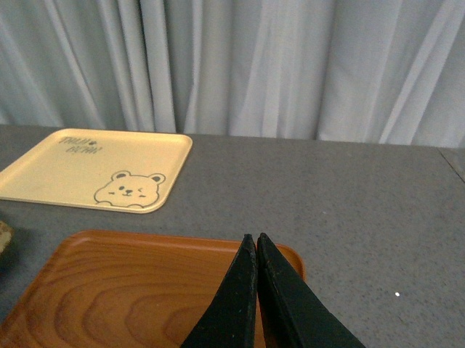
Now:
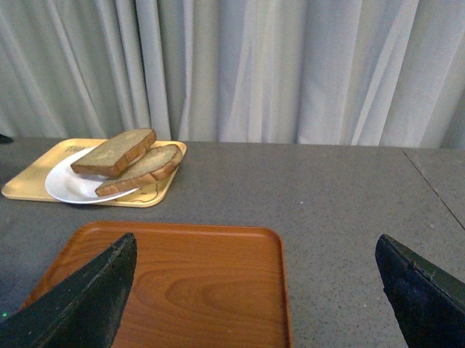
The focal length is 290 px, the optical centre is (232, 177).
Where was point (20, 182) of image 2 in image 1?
[6, 179]
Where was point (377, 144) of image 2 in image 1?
[409, 143]
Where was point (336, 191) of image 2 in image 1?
[364, 199]
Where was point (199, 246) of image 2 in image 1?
[204, 265]
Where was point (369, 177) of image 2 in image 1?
[401, 182]
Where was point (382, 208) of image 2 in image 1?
[419, 222]
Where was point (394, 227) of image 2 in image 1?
[435, 247]
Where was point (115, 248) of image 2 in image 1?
on the gripper
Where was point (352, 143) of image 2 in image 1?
[381, 140]
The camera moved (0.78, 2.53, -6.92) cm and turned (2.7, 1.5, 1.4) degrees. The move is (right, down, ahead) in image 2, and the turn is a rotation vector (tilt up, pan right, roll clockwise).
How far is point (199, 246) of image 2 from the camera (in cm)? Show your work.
In image 1: (204, 265)
Lens distortion: small
With the camera's turn undone = (204, 265) rotated by (-2.7, -1.5, -1.4) degrees = (198, 281)
Disparity in y = 281 - 246 = 35 px
Pixels from centre = 281 - 177 = 104 px
Depth = (focal length * move down - pixels from centre * move ahead) / disparity = (290 * 2.53 - 104 * (-6.92)) / 35 = (733.7 - (-719.68)) / 35 = 1453.38 / 35 = 41.5 cm
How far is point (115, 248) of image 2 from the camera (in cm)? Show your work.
In image 1: it moves with the camera, so can't triangulate
Depth ~ 8.7 cm
